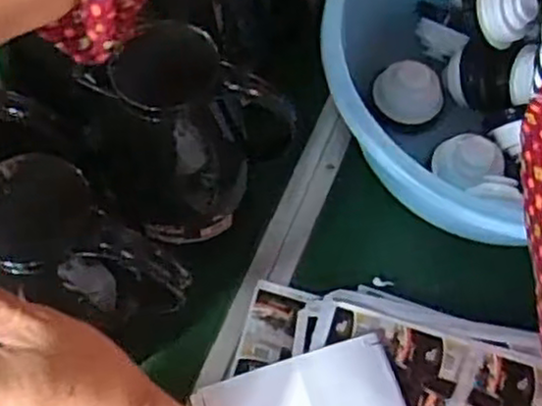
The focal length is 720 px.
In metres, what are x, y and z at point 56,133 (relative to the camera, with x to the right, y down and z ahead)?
(-0.163, -0.053, 0.551)

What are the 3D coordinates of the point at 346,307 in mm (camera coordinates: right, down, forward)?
(67, 93, 636)

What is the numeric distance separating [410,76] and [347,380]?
1.019 feet

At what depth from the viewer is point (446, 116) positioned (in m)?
0.746

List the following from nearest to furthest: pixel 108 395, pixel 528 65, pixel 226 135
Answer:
pixel 108 395
pixel 226 135
pixel 528 65

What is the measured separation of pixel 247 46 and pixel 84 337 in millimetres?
361

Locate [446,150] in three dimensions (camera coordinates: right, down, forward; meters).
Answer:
(0.172, -0.051, 0.696)

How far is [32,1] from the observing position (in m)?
0.331

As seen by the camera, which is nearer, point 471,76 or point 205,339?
point 205,339

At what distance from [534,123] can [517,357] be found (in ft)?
1.027

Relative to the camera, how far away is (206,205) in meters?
0.639

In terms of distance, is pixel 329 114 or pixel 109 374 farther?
pixel 329 114

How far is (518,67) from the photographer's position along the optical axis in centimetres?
71.2

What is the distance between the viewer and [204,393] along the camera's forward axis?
22.73 inches

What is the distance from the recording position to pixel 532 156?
0.374 meters

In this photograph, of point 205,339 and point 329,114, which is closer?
point 205,339

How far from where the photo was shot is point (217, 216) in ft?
2.104

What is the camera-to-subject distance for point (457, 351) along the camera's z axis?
0.611 m

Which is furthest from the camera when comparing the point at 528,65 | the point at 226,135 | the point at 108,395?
the point at 528,65

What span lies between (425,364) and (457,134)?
238 mm

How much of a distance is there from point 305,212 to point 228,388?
0.634ft

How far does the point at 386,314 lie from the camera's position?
63.5 cm

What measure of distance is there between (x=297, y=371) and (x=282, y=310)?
7.9 cm
